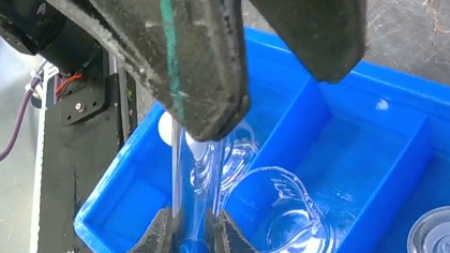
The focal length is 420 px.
The lateral shift required before the jaws line up with the blue divided tray located at x=387, y=146 is 13.7 cm right.
Along the tool axis, the blue divided tray located at x=387, y=146 sits beyond the tool tip by 12.3 cm.
